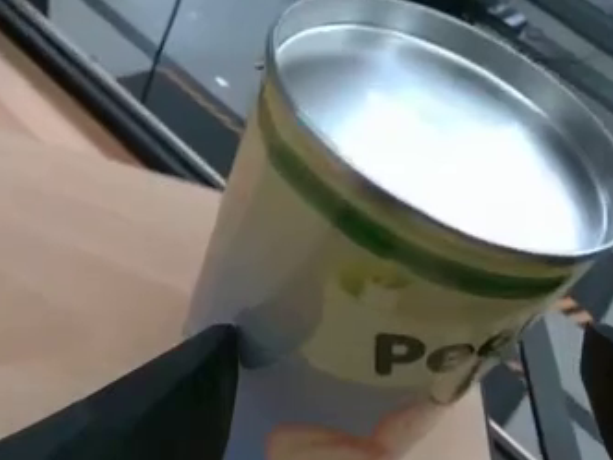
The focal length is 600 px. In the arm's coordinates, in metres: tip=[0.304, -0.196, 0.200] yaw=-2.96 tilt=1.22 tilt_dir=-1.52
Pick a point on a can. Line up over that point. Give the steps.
Can: pixel (431, 196)
Going straight down, the gripper lands at: (421, 344)
Error right in the image: about -0.011 m
Error up in the image: about 0.003 m
Image right, in the arm's axes = (cos(yaw), sin(yaw)) = (cos(-2.96), sin(-2.96)) = (-0.984, -0.181)
Image up, in the arm's axes = (-sin(yaw), cos(yaw)) = (0.181, -0.984)
Move = error right * image right + error up * image up = -0.011 * (-0.984, -0.181) + 0.003 * (0.181, -0.984) = (0.011, -0.001) m
Goal = tip + move = (0.304, -0.196) + (0.011, -0.001) = (0.315, -0.197) m
Distance to move = sqrt(0.011^2 + (-0.001)^2) = 0.011 m
Lined up before the move (within 0.02 m)? 0.011 < 0.02, so yes
